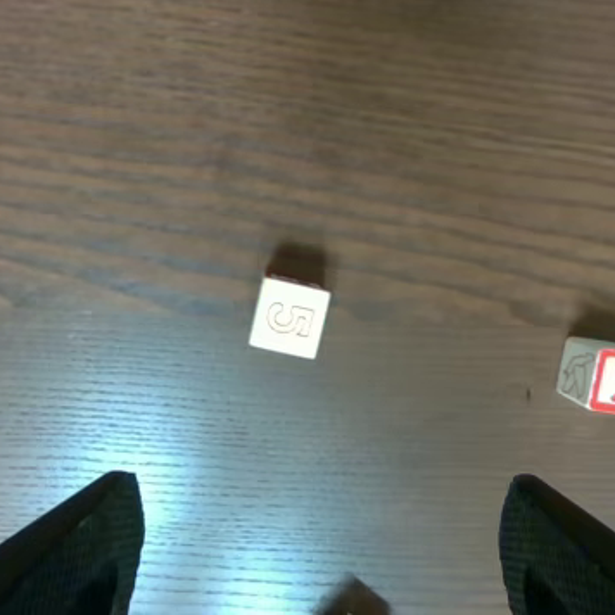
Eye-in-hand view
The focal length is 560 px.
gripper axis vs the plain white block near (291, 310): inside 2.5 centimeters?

nope

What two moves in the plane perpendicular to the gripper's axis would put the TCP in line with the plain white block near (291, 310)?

left 1.1 centimeters and down 3.6 centimeters

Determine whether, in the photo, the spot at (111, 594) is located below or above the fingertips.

below

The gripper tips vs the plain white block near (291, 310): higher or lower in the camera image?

lower

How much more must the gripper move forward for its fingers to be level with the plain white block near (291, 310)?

approximately 14.5 centimeters

